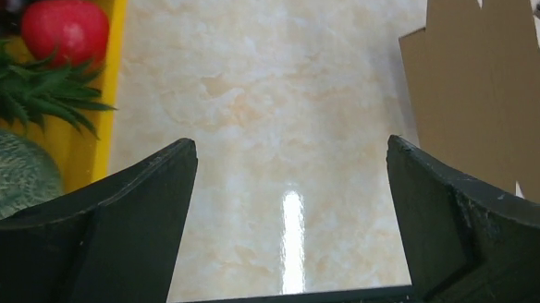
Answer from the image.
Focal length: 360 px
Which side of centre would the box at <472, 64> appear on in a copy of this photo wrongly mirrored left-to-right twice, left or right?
right
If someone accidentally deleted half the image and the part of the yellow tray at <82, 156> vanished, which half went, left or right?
left
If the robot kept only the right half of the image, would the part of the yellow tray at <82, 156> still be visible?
no
